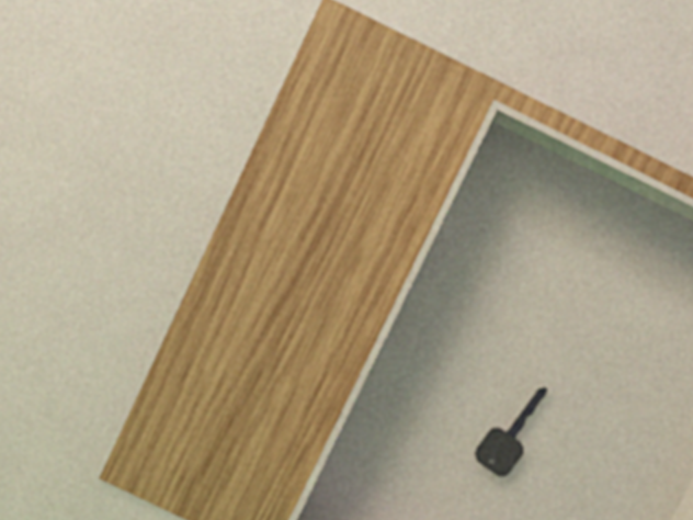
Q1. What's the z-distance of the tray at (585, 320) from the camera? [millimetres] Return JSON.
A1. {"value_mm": 366}

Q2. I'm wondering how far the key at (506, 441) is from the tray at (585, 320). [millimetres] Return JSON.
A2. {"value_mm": 78}

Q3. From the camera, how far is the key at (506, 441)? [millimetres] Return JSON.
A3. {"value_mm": 369}

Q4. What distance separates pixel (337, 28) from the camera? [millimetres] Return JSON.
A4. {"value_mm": 384}

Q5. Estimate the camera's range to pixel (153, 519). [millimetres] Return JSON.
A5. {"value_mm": 403}

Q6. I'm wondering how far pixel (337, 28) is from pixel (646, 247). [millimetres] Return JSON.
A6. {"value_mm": 202}

